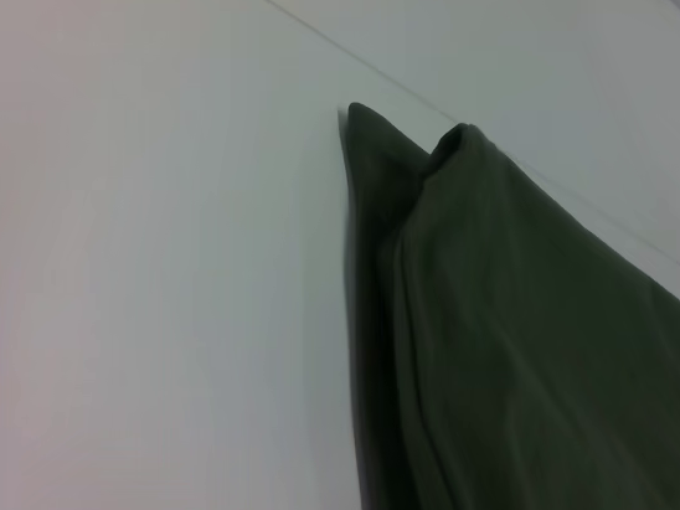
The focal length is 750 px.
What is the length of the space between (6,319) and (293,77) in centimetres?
17.0

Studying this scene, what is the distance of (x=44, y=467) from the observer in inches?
6.34

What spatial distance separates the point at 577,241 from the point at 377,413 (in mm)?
196

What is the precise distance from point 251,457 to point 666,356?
0.26 meters

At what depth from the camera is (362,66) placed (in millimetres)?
352

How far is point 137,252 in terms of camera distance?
0.21 m

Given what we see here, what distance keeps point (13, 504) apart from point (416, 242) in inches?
6.74

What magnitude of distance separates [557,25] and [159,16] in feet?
1.35

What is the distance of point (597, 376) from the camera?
32.6 centimetres

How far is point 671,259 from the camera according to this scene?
1.535 feet

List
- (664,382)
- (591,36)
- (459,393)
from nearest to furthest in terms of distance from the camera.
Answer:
1. (459,393)
2. (664,382)
3. (591,36)

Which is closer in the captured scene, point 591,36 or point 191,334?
point 191,334

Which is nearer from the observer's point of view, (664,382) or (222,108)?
(222,108)

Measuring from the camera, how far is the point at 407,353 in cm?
25.1

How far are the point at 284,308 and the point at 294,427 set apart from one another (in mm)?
39

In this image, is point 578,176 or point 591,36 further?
point 591,36

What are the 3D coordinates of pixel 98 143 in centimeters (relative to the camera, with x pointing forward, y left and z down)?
(22.1, 7.1, -3.3)

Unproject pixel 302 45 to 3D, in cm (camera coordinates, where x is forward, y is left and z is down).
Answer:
(32.7, 1.6, -9.1)

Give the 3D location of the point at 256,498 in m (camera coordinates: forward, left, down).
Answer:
(0.188, 0.021, 0.060)

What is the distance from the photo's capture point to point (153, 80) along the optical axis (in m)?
0.25

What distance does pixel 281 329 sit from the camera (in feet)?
0.74

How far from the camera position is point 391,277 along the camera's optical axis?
267 mm

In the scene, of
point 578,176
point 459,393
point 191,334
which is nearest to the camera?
point 191,334
